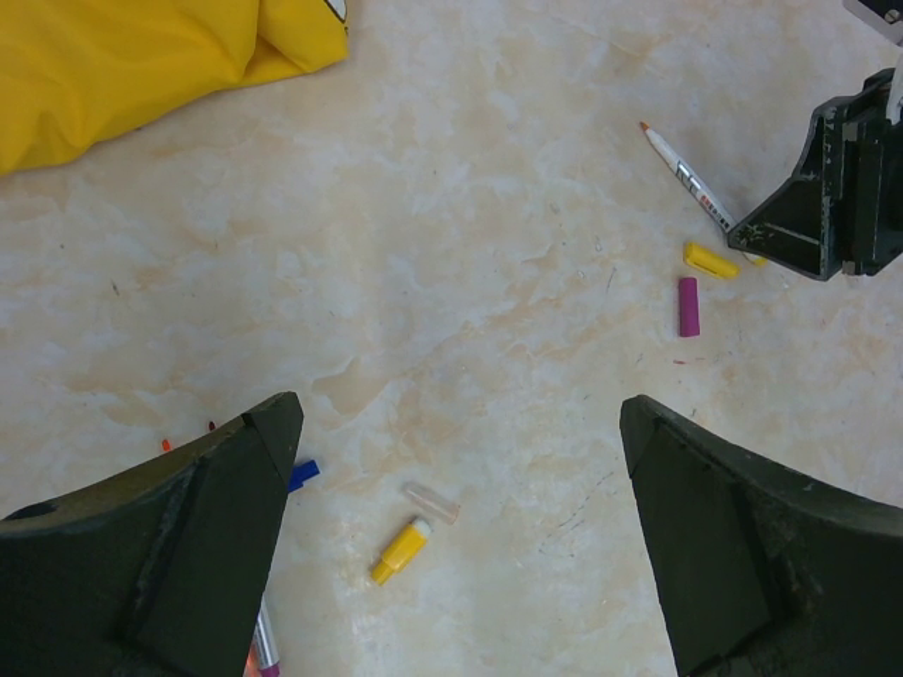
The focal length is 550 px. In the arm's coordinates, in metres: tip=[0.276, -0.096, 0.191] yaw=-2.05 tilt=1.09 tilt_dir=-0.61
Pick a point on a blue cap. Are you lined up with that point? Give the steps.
Blue cap: at (305, 471)
Going straight down, the gripper lands at: (392, 432)
Gap right in the image ≈ -0.047 m
Gap up in the image ≈ -0.022 m
Image right, in the arm's axes = (cos(yaw), sin(yaw)) = (cos(-2.05), sin(-2.05)) = (-0.461, -0.887)
Image up, in the arm's axes = (-sin(yaw), cos(yaw)) = (0.887, -0.461)
Move = gap right · image right + gap up · image up = -0.047 · (-0.461, -0.887) + (-0.022) · (0.887, -0.461) = (0.002, 0.052) m
Goal = tip + move = (0.276, -0.096) + (0.002, 0.052) = (0.278, -0.044) m
Length of the move = √(0.002² + 0.052²) = 0.052 m
Lined up (within 0.02 m)? 0.052 ≥ 0.02, so no
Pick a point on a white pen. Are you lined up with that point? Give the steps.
White pen: at (694, 184)
Going straight down, the gripper lands at: (392, 432)
Gap right in the image ≈ 0.212 m
Gap up in the image ≈ 0.179 m
Image right, in the arm's axes = (cos(yaw), sin(yaw)) = (cos(-2.05), sin(-2.05)) = (-0.461, -0.887)
Image up, in the arm's axes = (-sin(yaw), cos(yaw)) = (0.887, -0.461)
Move = gap right · image right + gap up · image up = 0.212 · (-0.461, -0.887) + 0.179 · (0.887, -0.461) = (0.061, -0.271) m
Goal = tip + move = (0.276, -0.096) + (0.061, -0.271) = (0.337, -0.367) m
Length of the move = √(0.061² + (-0.271)²) = 0.278 m
Lined up (within 0.02 m)? 0.278 ≥ 0.02, so no
